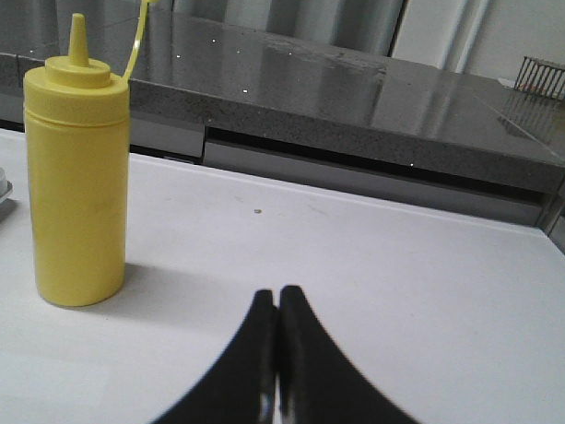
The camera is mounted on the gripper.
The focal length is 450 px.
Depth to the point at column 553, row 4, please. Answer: The camera is 1032 mm from the point at column 553, row 4.
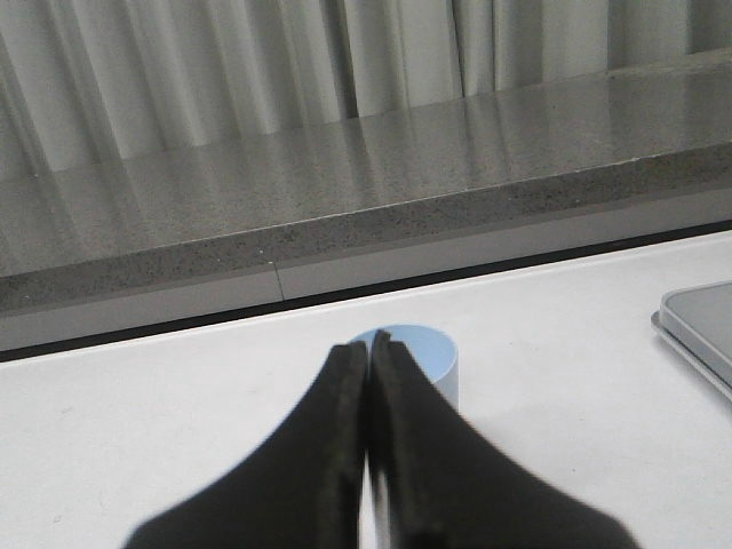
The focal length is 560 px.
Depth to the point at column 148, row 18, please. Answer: The camera is 1074 mm from the point at column 148, row 18.
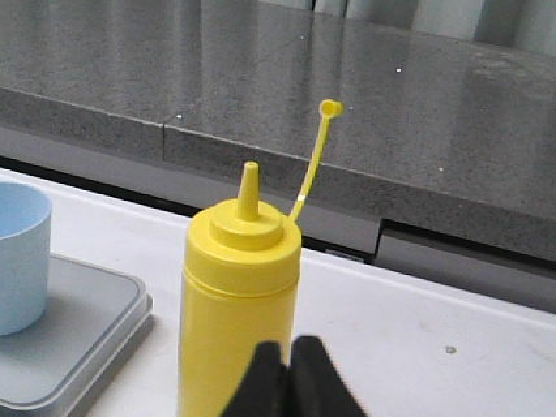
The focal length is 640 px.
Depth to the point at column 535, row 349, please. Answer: The camera is 531 mm from the point at column 535, row 349.
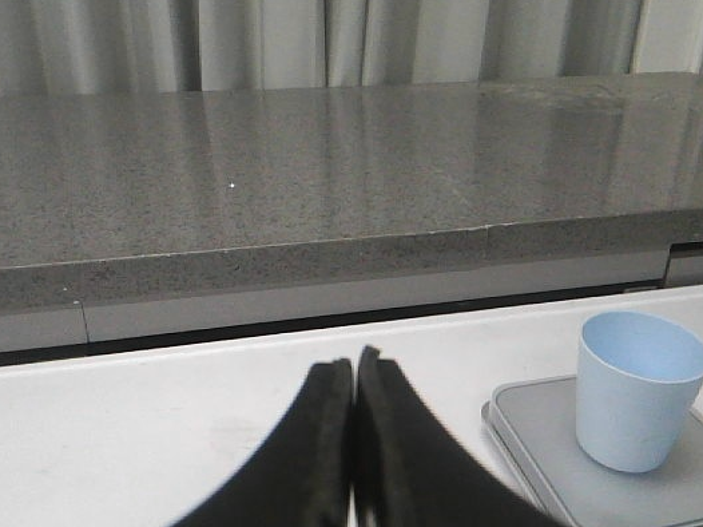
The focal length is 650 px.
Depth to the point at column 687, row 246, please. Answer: The camera is 706 mm from the point at column 687, row 246.
